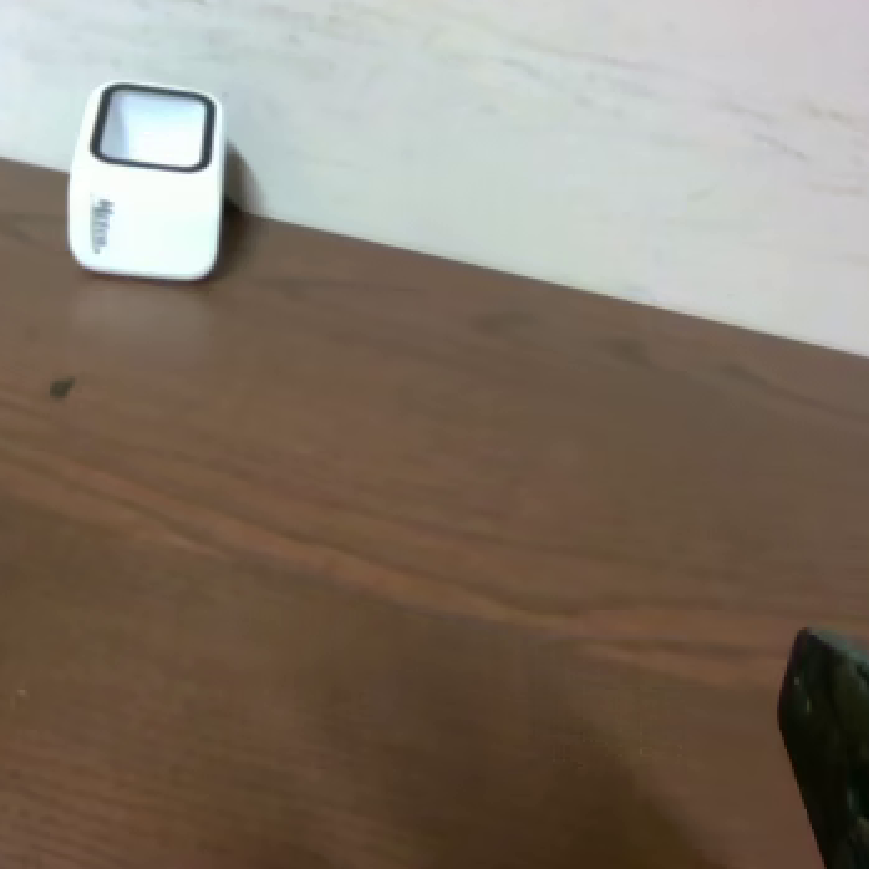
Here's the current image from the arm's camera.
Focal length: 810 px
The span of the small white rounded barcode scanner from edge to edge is 8.6 cm.
